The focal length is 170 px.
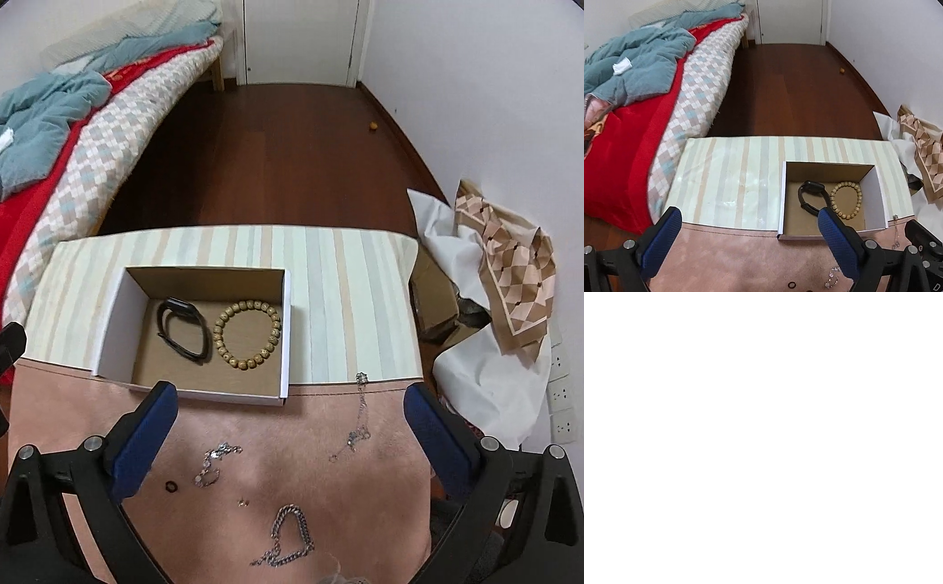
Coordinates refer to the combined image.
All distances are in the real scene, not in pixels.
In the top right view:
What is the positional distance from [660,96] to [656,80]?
0.224ft

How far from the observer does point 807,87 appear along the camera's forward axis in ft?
4.32

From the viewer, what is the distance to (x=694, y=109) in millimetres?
471

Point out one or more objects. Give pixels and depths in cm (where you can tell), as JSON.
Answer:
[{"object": "sparkly bracelet", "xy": [832, 276]}, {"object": "open cardboard box", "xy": [880, 192], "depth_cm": 23.9}, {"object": "wooden bead bracelet", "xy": [847, 199]}, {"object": "bed", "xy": [636, 109], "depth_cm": 44.3}, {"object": "black wristband", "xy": [807, 192], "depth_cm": 31.9}]

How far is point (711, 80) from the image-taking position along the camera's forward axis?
0.58 metres

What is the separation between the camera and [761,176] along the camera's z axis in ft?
1.14

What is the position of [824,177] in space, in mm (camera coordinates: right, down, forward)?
(119, 58, 312)

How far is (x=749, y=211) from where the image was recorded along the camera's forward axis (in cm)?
30.2

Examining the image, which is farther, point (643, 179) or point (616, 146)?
point (616, 146)

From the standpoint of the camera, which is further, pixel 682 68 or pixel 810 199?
pixel 682 68

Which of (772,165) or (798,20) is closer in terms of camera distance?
(772,165)

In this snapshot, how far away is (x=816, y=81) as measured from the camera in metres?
1.38

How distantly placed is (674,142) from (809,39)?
7.512 ft

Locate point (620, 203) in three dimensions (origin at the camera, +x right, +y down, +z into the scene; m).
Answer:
(-0.340, 0.132, 0.283)

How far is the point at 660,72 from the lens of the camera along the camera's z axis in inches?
18.83

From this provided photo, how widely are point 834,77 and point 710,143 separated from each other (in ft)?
4.82

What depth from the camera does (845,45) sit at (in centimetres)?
149.5

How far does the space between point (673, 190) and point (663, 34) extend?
0.84 metres
